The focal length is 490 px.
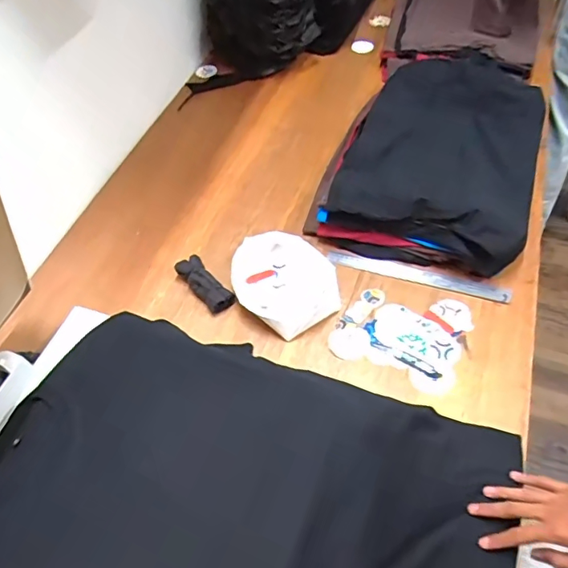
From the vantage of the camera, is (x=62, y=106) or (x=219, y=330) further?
(x=62, y=106)

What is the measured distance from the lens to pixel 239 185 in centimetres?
104.6

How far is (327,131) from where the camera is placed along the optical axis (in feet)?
3.707

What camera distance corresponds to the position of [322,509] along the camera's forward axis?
26.79 inches

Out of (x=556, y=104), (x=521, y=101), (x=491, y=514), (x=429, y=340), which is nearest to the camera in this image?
(x=491, y=514)

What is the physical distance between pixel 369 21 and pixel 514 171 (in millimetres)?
679

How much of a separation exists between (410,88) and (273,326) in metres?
0.654

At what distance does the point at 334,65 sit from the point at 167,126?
1.476ft

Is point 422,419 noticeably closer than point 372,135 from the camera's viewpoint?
Yes

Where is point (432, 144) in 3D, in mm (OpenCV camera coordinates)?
(320, -302, 1065)

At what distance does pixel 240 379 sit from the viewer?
704mm

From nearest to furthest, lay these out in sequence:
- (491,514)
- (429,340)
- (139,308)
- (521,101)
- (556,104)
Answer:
(491,514), (429,340), (139,308), (521,101), (556,104)

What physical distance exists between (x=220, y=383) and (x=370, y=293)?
31.5 centimetres

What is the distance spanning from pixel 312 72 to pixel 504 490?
101.3 cm

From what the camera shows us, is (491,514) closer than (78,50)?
Yes

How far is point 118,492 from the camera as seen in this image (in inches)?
26.72

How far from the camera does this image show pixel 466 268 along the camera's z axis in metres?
0.867

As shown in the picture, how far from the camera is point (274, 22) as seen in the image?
113.5 cm

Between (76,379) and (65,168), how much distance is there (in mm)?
589

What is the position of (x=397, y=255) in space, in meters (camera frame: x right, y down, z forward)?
(0.208, -0.052, 0.902)

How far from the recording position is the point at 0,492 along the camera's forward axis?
2.052 feet

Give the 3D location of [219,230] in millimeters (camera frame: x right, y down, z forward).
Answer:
(-125, -103, 955)

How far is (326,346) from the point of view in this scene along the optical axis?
81.0cm
